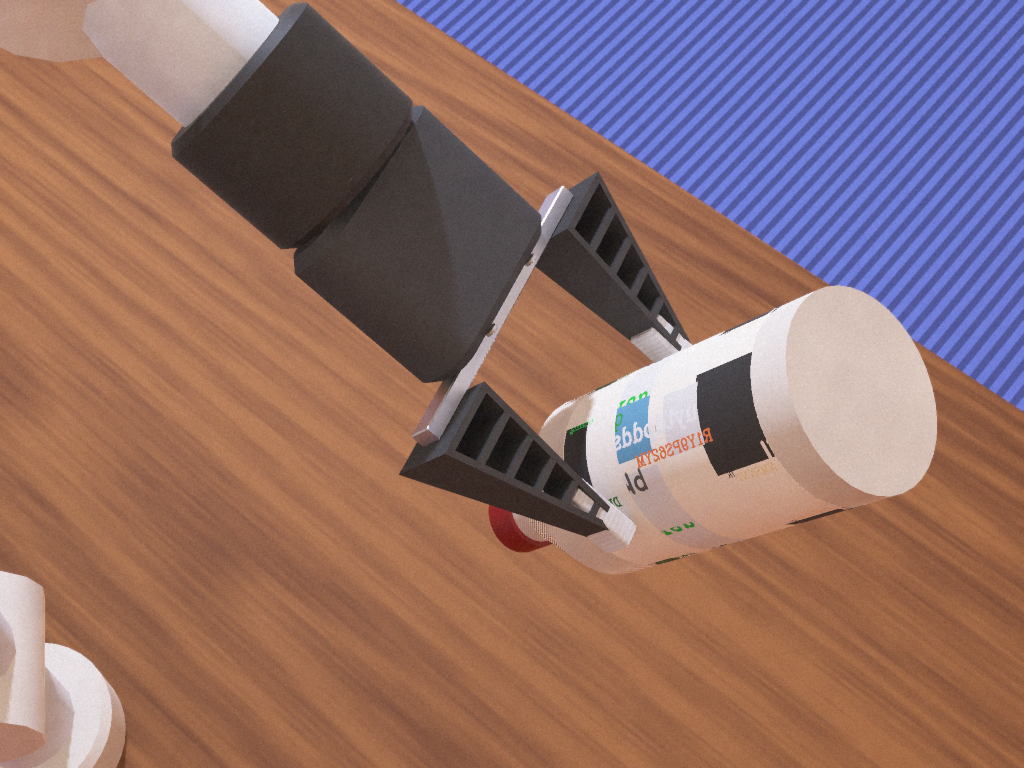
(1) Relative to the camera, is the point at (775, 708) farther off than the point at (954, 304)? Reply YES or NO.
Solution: NO.
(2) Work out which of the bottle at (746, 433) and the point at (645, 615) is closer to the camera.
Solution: The bottle at (746, 433).
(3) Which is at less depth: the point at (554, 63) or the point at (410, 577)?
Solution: The point at (410, 577).
